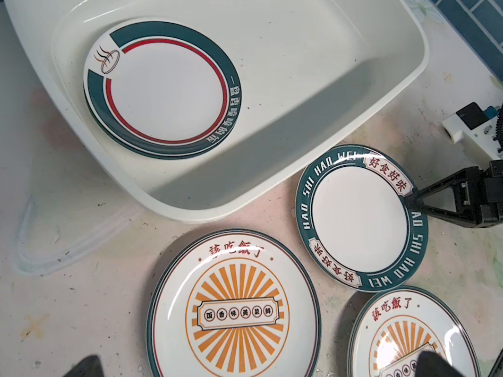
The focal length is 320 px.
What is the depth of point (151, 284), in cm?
32.4
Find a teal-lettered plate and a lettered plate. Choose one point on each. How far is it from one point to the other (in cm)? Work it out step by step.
Teal-lettered plate: pixel (161, 77), depth ≈ 37.9 cm
Lettered plate: pixel (234, 319), depth ≈ 33.4 cm
Gap in the image plane ≈ 26.5 cm
Depth gap = 37.9 - 33.4 = 4.5 cm
Straight-line distance = √(gap in the image plane² + depth gap²) = √(26.5² + 4.5²) = 26.9 cm
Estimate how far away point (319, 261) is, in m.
0.374
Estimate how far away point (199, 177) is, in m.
0.371
